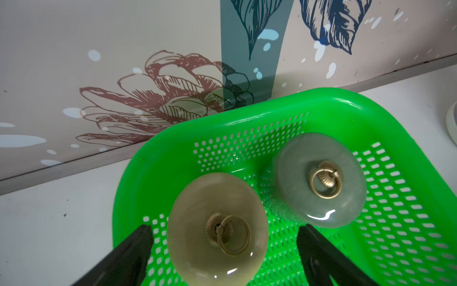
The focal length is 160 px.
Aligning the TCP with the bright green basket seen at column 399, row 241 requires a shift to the right.
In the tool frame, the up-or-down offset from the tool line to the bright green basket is 2.7 inches down.
